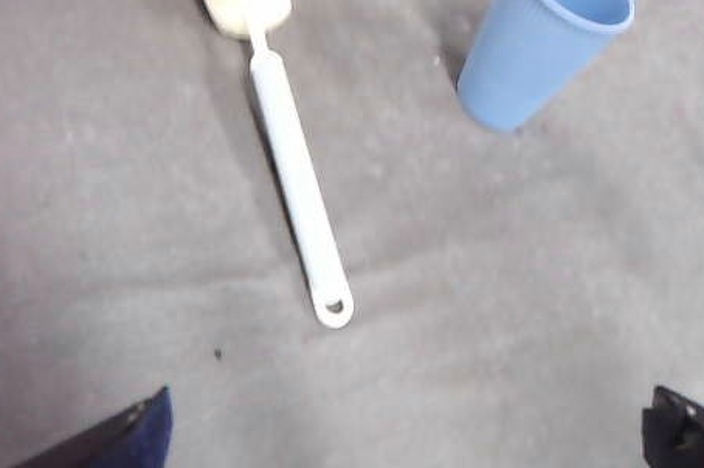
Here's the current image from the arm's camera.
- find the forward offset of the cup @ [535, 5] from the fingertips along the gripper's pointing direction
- 30.9 cm
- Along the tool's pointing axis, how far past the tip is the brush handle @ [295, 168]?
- 26.2 cm
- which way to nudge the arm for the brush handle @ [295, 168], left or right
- left
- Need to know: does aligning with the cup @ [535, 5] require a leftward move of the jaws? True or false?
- false
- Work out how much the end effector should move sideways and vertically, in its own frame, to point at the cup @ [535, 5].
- right 6.9 cm and up 7.3 cm
